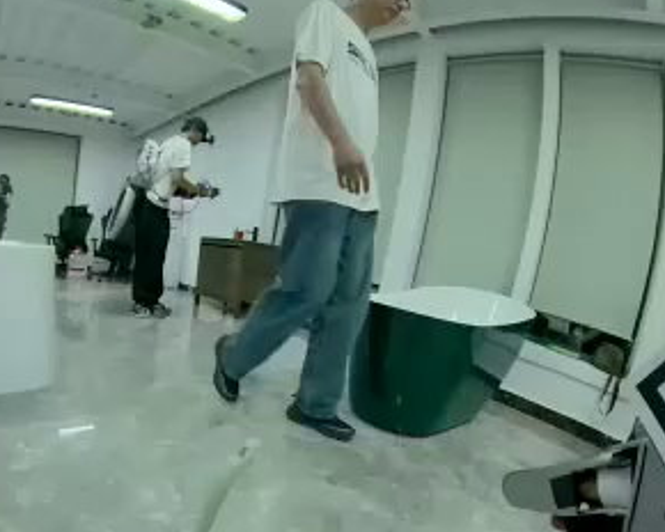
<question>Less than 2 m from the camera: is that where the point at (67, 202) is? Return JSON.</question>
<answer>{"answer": false}</answer>
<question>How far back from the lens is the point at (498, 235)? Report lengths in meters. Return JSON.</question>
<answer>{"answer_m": 2.63}</answer>
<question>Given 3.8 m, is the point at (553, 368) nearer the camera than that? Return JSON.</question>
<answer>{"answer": true}</answer>
